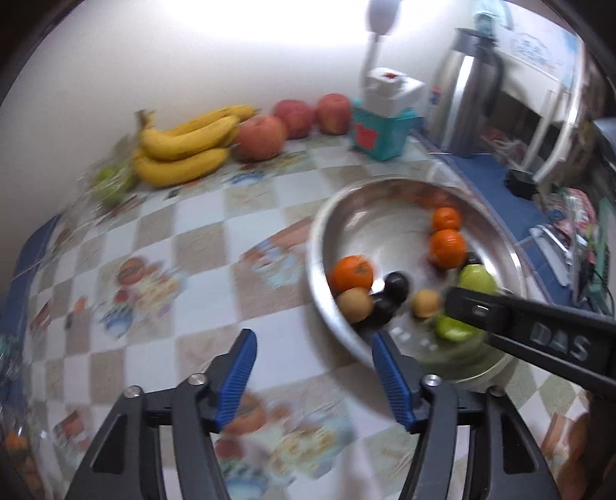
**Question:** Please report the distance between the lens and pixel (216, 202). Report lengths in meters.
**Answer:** Maybe 0.271 m.

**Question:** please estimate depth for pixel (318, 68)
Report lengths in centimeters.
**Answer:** Looks like 32.5 cm.

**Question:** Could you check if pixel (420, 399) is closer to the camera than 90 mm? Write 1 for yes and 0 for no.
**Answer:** 1

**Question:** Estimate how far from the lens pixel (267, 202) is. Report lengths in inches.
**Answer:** 10.6 in, roughly.

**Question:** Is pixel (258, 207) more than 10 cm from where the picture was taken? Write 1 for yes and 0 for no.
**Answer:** 1

